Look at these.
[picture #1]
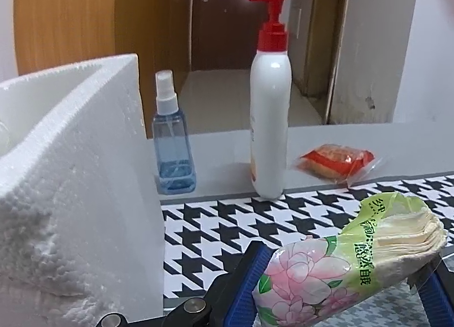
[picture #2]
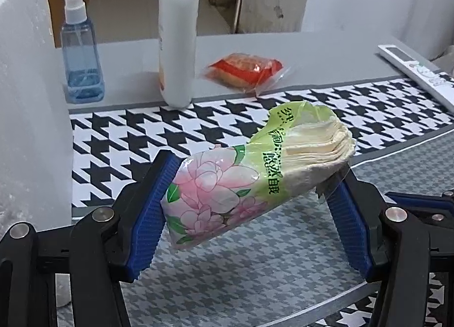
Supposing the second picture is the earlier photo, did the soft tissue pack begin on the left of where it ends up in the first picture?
yes
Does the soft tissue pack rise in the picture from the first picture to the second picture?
yes
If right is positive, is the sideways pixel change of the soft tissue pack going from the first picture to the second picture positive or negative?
negative
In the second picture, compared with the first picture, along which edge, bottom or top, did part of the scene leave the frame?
top
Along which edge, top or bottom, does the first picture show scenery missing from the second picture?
top
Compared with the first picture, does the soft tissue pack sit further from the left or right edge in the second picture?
right
